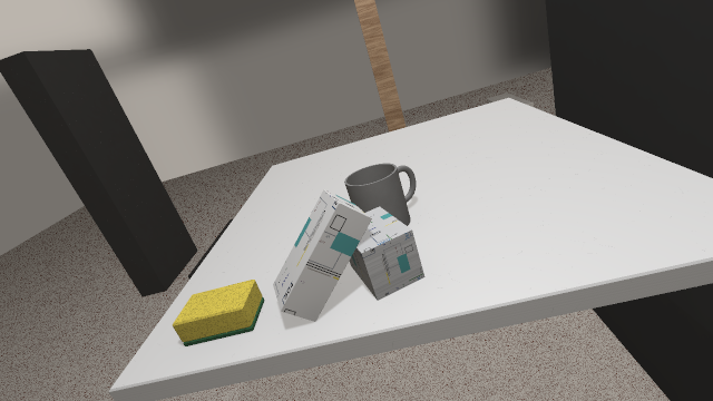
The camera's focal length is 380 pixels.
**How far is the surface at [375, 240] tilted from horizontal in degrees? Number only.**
1

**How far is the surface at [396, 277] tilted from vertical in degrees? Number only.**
0

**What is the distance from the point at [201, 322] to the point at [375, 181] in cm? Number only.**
32

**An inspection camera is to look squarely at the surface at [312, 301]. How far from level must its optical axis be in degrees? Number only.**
0

